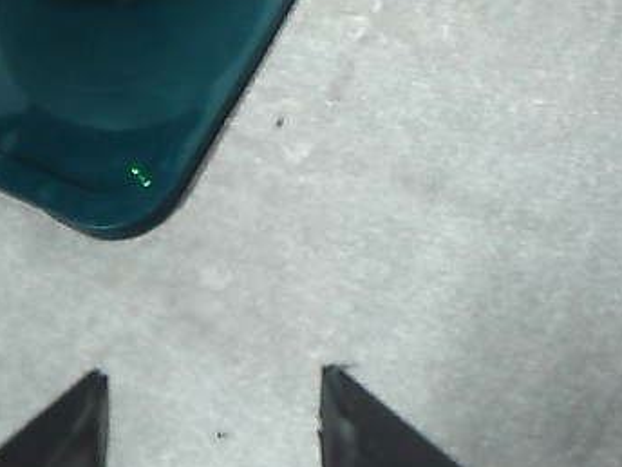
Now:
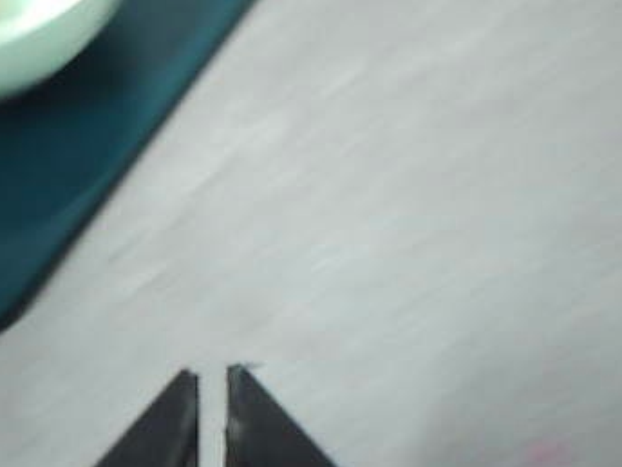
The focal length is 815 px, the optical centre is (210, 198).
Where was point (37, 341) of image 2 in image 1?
[200, 225]
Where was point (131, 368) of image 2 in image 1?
[301, 246]
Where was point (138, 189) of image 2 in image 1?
[290, 50]
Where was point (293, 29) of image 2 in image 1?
out of view
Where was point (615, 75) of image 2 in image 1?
out of view
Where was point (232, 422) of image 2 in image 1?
on the gripper
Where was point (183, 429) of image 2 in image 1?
on the gripper
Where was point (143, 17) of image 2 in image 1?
out of view
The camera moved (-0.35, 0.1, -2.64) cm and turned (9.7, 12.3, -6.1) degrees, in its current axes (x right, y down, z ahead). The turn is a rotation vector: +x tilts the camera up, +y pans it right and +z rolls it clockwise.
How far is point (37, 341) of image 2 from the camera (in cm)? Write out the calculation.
Same point in image 1: (200, 225)
Lens distortion: small
Corrected for the turn = (200, 225) rotated by (-9.7, -12.3, 6.1) degrees = (9, 357)
Parallax in x = 9 - 37 = -28 px
Pixels from centre = 9 - 210 = -201 px
Depth = (focal length × move right - pixels from centre × move ahead) / parallax = (815 × (-0.35) - (-201) × (-2.64)) / (-28) = (-285.25 - 530.64) / (-28) = -815.89 / (-28) = 29.1 cm
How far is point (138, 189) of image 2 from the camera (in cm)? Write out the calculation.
Same point in image 1: (290, 50)
Lens distortion: small
Corrected for the turn = (290, 50) rotated by (-9.7, -12.3, 6.1) degrees = (122, 190)
Parallax in x = 122 - 138 = -16 px
Pixels from centre = 122 - 210 = -88 px
Depth = (focal length × move right - pixels from centre × move ahead) / parallax = (815 × (-0.35) - (-88) × (-2.64)) / (-16) = (-285.25 - 232.32) / (-16) = -517.57 / (-16) = 32.3 cm
